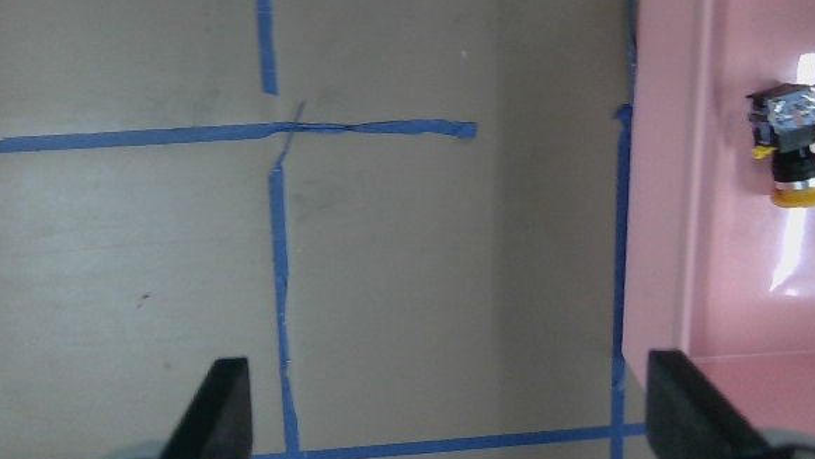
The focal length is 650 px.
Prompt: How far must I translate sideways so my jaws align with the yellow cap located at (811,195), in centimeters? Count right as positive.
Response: 25.6

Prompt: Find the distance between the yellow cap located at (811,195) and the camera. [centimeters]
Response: 42.2

